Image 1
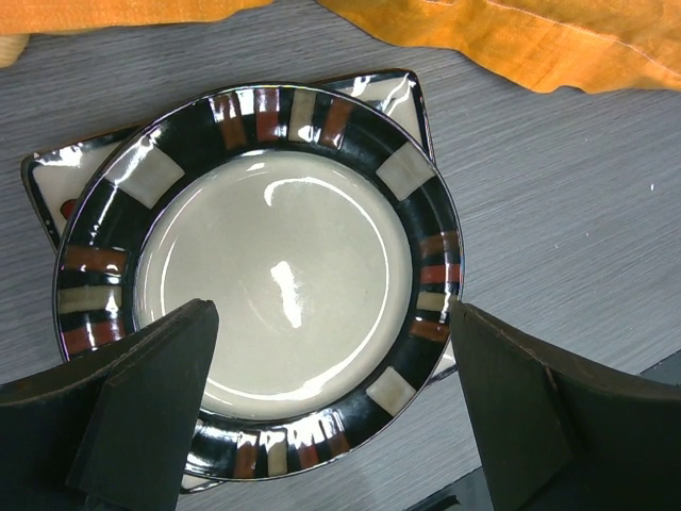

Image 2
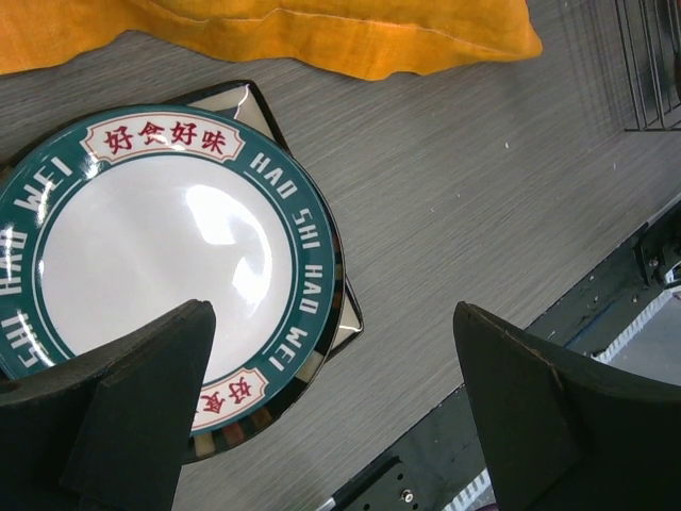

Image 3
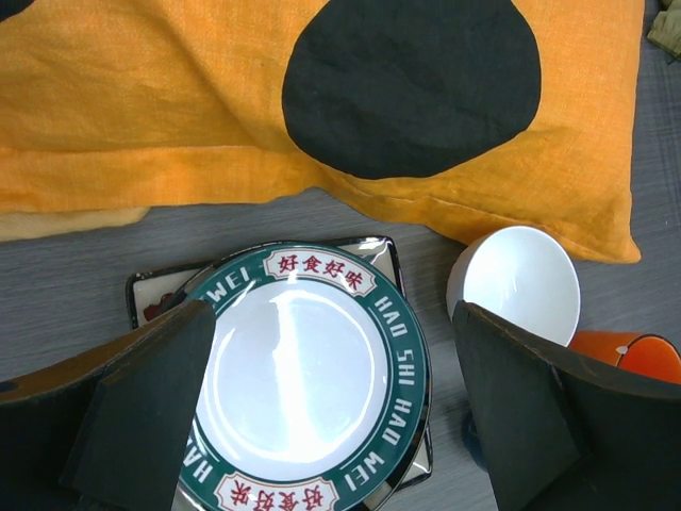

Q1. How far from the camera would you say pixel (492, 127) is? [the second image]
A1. about 407 millimetres

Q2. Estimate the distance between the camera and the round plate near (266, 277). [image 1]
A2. about 238 millimetres

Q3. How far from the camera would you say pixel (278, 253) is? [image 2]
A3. about 290 millimetres

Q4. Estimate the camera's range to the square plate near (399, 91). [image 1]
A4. about 240 millimetres

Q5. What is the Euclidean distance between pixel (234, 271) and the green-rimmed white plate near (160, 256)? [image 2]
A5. about 47 millimetres

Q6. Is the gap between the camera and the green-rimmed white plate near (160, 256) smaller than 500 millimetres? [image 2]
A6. yes

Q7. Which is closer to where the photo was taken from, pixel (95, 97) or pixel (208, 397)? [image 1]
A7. pixel (95, 97)

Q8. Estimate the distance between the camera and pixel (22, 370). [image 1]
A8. about 220 millimetres

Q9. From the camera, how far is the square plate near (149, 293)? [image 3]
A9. about 293 millimetres

